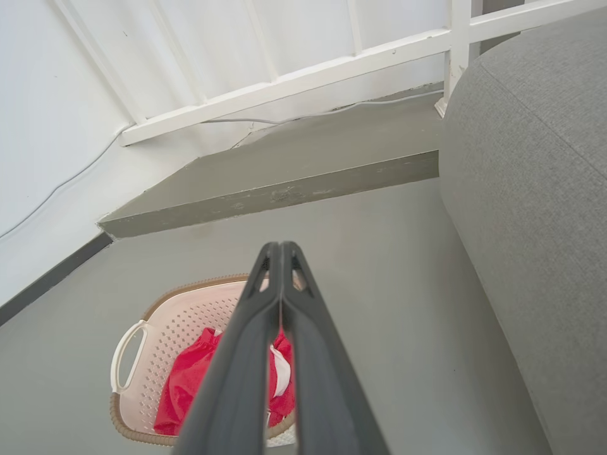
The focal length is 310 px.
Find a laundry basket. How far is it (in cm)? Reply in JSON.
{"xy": [195, 307], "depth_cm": 52.7}
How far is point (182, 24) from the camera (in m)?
0.841
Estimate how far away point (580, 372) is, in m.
0.206
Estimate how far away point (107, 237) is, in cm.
94.4
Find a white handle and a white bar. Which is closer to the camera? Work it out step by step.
White handle: at (141, 326), depth: about 48.1 cm
White bar: at (429, 43), depth: about 62.6 cm
Comparison: 48.1 < 62.6
Closer to the camera: white handle
